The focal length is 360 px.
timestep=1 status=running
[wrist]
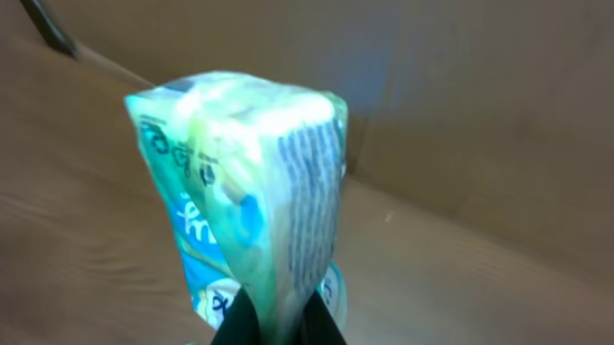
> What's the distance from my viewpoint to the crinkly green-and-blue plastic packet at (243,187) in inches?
2.7
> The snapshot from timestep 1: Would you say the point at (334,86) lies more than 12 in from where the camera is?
Yes
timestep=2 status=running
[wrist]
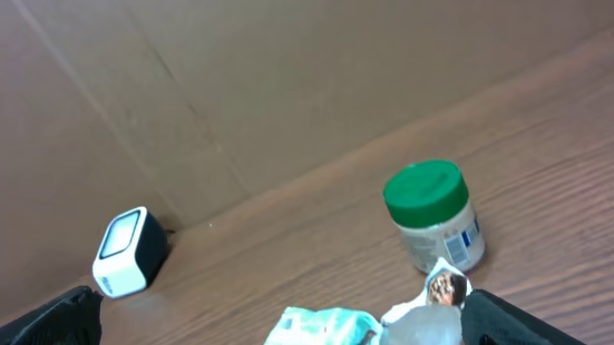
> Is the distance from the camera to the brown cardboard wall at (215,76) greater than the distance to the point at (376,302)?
Yes
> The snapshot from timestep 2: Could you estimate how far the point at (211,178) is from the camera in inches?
25.6
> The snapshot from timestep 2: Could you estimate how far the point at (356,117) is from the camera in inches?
24.0
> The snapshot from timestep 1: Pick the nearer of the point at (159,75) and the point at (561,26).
point at (561,26)
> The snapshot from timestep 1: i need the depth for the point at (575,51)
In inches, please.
11.2
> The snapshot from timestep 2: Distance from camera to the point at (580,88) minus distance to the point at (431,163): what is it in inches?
5.9
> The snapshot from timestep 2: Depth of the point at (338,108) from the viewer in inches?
23.7
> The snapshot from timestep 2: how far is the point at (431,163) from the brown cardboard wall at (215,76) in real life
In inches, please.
15.2
